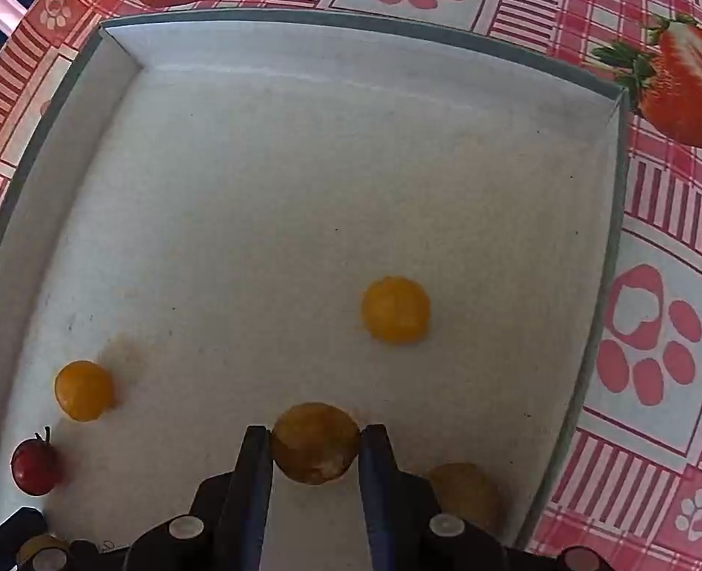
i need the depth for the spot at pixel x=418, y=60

14.1 cm.

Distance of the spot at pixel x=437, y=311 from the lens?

13.8 cm.

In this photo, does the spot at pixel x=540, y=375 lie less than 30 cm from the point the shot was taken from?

Yes.

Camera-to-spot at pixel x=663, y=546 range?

10.9 cm.

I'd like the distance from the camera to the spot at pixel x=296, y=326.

14.4 cm.

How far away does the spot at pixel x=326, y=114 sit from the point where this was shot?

16.2 cm.

